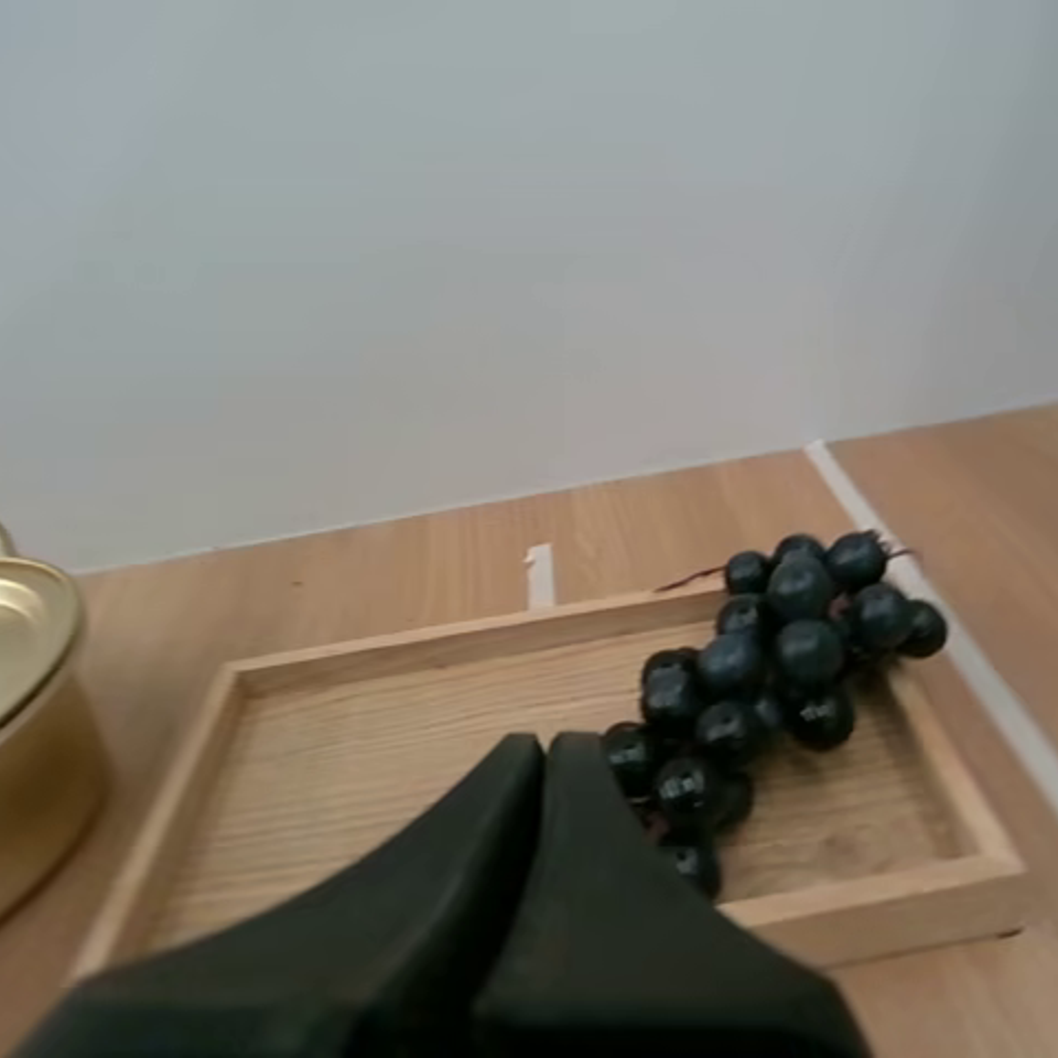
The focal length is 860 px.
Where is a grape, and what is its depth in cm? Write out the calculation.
Location: (785, 640)
Opposite edges: (776, 654), (845, 654)
Size in the image = 845 - 776 = 69 px
Actual size: about 2.0 cm
Distance from the camera = focal length * actual size / size in the image = 860 * 2.0 / 69 = 24.9 cm
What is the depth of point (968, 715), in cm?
29.9
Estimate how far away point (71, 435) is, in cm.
44.5
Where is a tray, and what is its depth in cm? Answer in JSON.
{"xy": [336, 772], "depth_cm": 30.9}
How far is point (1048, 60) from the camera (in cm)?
41.6
